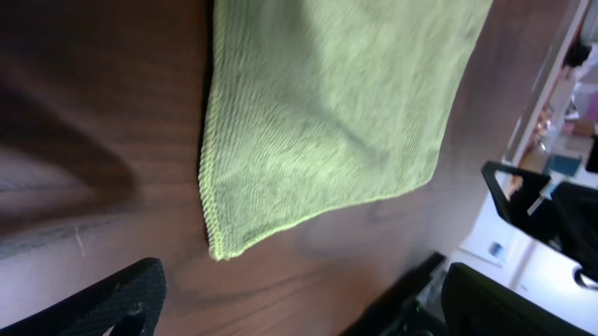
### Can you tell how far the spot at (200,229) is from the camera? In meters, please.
0.14 m.

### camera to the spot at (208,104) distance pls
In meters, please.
0.12 m.

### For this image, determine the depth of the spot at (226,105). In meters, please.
0.12 m.

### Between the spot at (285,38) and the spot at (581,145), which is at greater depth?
The spot at (581,145).

